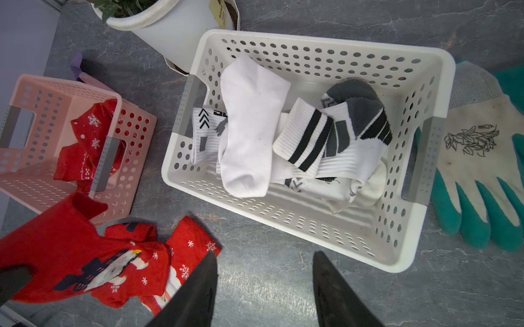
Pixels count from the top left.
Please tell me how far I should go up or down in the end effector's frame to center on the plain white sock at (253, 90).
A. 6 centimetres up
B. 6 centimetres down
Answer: A. 6 centimetres up
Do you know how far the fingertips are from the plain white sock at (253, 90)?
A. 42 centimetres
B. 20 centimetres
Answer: B. 20 centimetres
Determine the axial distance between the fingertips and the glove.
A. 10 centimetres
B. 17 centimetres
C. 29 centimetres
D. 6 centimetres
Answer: A. 10 centimetres
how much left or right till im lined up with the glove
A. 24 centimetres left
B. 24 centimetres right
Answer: B. 24 centimetres right
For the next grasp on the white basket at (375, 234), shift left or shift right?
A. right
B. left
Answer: A. right
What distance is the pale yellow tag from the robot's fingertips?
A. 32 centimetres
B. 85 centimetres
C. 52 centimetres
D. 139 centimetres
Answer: A. 32 centimetres
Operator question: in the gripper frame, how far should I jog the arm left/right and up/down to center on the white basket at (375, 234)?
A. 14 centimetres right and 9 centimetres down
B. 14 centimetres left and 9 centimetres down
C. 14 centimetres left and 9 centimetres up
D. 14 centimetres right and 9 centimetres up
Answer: A. 14 centimetres right and 9 centimetres down
